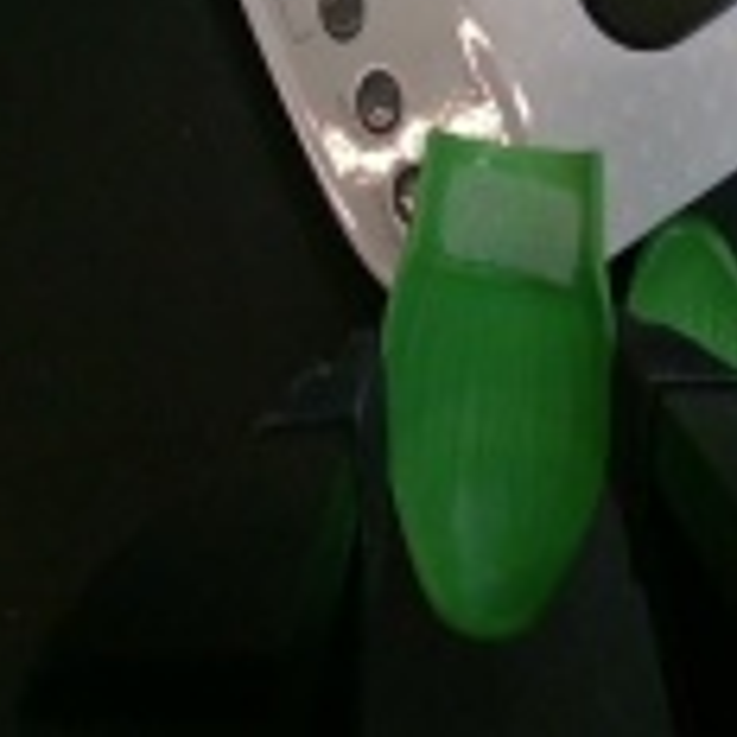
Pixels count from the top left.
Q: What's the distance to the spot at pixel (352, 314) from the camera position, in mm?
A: 204 mm
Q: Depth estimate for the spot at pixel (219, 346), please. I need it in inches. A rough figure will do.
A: 8 in
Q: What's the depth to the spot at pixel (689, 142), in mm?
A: 178 mm
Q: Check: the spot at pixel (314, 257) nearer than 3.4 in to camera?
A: no
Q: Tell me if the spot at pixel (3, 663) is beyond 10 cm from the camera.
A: yes
